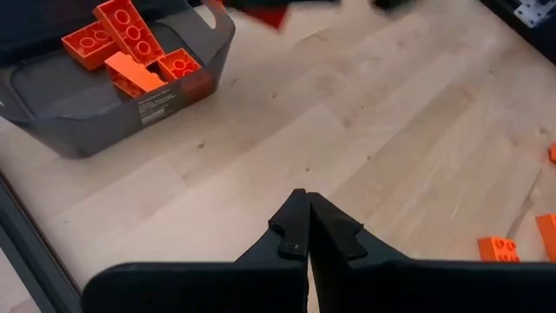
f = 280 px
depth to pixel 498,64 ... 52.7 cm
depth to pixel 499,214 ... 37.2 cm
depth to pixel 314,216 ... 8.4 cm
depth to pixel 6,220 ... 21.6 cm
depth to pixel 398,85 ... 42.4 cm
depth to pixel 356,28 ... 45.5 cm
